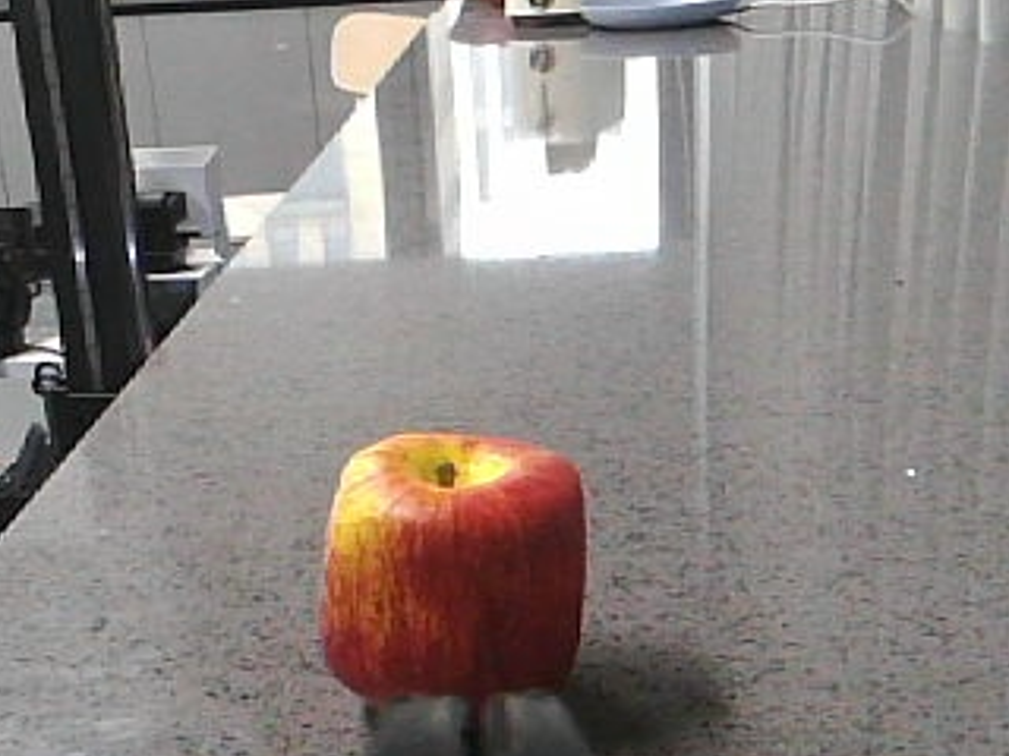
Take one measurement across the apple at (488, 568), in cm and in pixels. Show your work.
Real size ≈ 6.1 cm
Endpoints: (326, 568), (588, 568)
Apparent size = 588 − 326 = 262 px
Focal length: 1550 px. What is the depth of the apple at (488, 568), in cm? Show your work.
Depth = focal length × real size / apparent size = 1550 × 6.1 / 262 = 36.1 cm
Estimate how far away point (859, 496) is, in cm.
50.9
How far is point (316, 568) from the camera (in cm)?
47.8
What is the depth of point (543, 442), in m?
0.580
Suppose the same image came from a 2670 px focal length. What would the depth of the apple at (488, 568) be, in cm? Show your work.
Depth = focal length × real size / apparent size = 2670 × 6.1 / 262 = 62.2 cm
